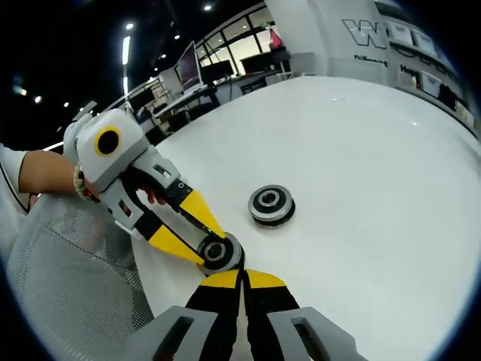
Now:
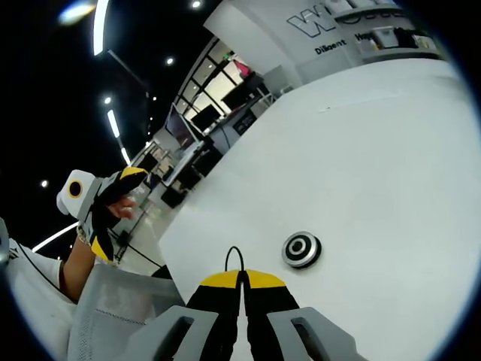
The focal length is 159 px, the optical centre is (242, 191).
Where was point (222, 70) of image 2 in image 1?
[254, 34]
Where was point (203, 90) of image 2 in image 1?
[227, 45]
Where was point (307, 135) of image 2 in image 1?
[312, 112]
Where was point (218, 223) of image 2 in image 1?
[191, 161]
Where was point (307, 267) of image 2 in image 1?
[273, 225]
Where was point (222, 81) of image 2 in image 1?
[250, 44]
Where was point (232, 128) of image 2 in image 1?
[239, 88]
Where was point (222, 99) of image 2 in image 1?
[242, 60]
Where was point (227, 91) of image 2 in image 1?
[250, 54]
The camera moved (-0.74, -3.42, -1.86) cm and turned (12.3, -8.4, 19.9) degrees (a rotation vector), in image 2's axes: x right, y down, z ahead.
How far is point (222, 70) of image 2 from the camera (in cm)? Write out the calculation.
Match in image 1: (254, 34)
Lens distortion: too large to triangulate
Depth by eye ≈ 281.4 cm
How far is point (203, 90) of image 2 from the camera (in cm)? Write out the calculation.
Match in image 1: (227, 45)
Lens distortion: too large to triangulate
Depth by eye ≈ 355.7 cm
